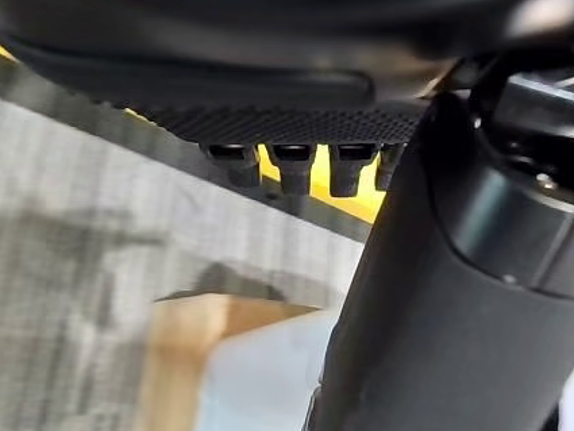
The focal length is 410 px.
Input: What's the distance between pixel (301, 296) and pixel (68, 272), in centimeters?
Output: about 38 centimeters
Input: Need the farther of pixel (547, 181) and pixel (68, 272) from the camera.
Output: pixel (68, 272)
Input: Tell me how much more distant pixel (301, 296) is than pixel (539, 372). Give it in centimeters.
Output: about 70 centimeters
